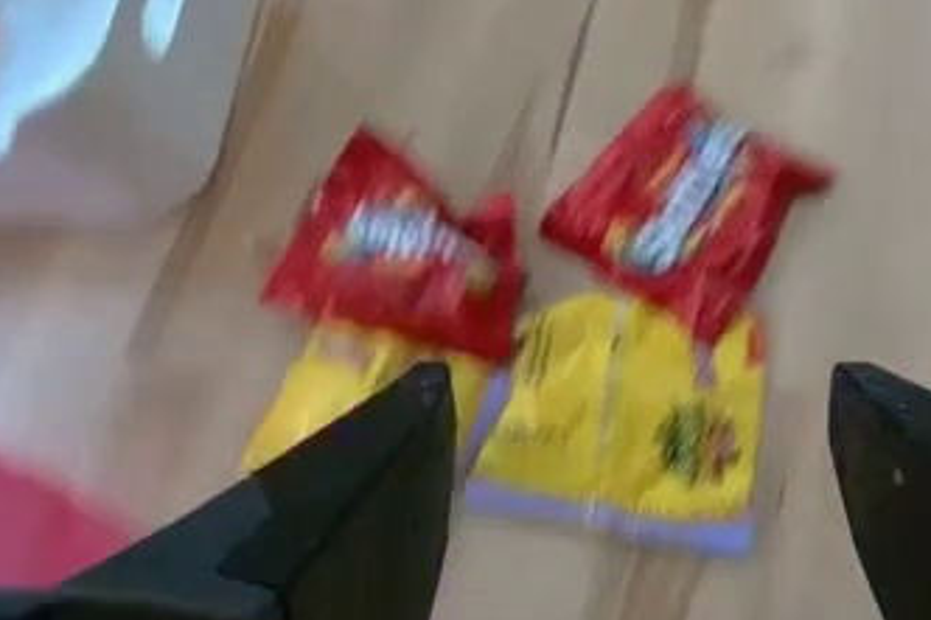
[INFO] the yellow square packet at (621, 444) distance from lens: 26.5 cm
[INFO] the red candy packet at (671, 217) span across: 6.6 cm
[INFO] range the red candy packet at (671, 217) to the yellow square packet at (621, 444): 7.6 cm
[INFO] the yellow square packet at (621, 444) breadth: 7.4 cm
